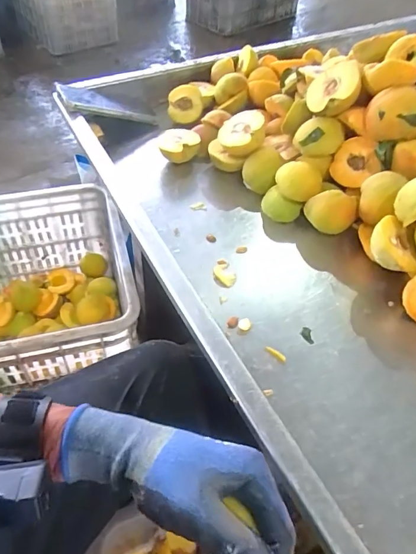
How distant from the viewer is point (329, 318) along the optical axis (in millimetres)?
467

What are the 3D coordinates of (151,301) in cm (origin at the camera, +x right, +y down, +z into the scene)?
(-9.6, 4.4, 69.0)

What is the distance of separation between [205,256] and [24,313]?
0.494m

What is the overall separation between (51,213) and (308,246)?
523 millimetres

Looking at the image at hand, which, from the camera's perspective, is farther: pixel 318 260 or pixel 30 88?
pixel 30 88

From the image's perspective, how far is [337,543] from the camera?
27.5cm

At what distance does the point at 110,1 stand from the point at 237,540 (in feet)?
7.226

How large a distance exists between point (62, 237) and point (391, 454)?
2.380ft

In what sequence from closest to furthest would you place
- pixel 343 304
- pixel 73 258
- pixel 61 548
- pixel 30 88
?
pixel 61 548 → pixel 343 304 → pixel 73 258 → pixel 30 88

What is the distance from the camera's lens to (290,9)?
95.56 inches

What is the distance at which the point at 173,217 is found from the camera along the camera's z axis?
0.569m

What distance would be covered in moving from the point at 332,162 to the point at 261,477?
1.445 ft

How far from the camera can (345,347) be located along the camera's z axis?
0.444m

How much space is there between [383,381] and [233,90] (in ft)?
1.726

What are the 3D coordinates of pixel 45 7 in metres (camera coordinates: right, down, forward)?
(-0.709, -1.148, 1.837)

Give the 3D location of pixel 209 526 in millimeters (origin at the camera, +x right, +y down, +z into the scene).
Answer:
(0, 138, 227)

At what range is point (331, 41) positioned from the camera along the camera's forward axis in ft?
2.943

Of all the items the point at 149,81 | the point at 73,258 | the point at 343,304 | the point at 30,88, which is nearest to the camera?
the point at 343,304

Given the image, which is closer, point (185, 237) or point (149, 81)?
point (185, 237)

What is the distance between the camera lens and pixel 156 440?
27.0 centimetres

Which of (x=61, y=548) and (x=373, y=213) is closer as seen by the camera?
(x=61, y=548)

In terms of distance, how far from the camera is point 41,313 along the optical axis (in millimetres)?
823

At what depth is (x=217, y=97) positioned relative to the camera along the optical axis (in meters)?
0.735
